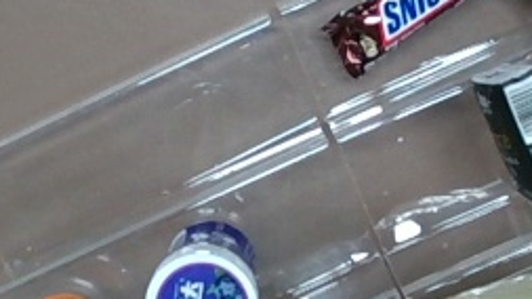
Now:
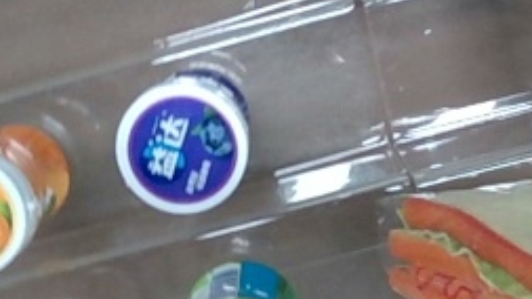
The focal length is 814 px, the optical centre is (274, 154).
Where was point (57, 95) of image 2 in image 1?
[84, 258]
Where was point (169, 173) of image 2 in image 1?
out of view
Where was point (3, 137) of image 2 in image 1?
out of view
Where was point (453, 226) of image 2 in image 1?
out of view
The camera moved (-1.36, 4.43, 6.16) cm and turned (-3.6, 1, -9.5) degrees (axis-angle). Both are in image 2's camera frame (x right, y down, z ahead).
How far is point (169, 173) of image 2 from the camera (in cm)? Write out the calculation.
In image 1: out of view, so can't triangulate
Depth by eye ≈ 33.7 cm
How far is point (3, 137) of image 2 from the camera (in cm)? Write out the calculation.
In image 1: out of view, so can't triangulate
Depth by eye ≈ 39.5 cm
